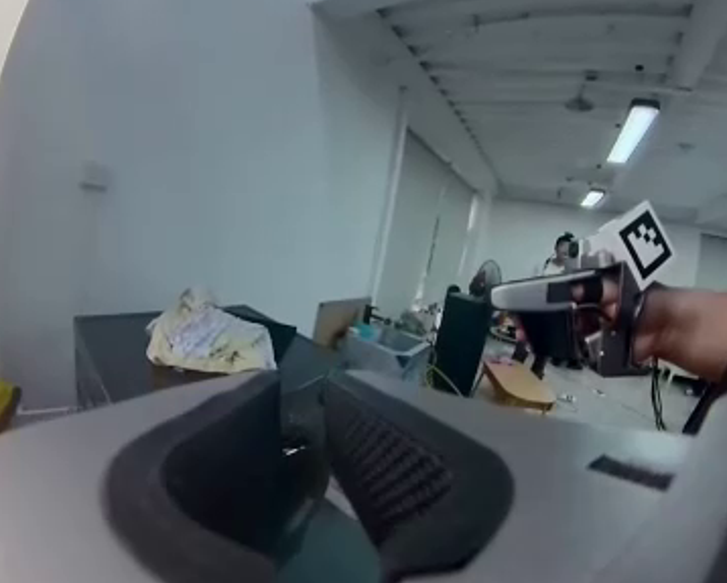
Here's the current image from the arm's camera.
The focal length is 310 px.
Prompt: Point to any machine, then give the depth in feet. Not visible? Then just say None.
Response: column 126, row 354, 1.8 ft

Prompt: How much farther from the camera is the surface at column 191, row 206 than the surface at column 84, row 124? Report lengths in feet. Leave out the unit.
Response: 1.4

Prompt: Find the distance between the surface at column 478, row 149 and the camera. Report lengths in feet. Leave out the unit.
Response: 13.6

